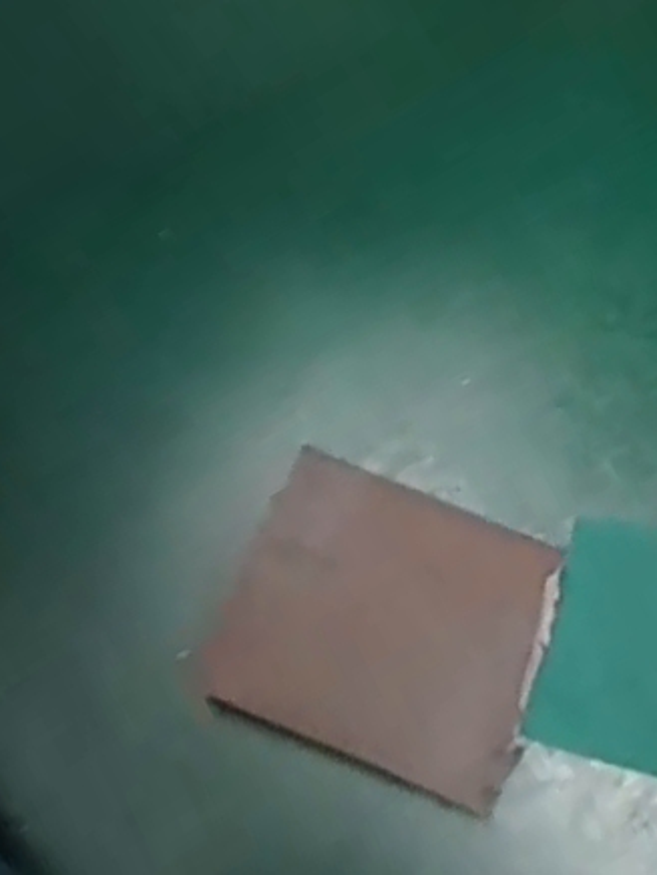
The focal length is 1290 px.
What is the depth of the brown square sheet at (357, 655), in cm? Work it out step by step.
Opposite edges: (212, 624), (520, 755)
Actual span ≈ 8.8 cm
Apparent span = √((520 - 212)² + (755 - 624)²) = 335 px
Distance from the camera = focal length · actual span / apparent span = 1290 · 8.8 / 335 = 33.9 cm
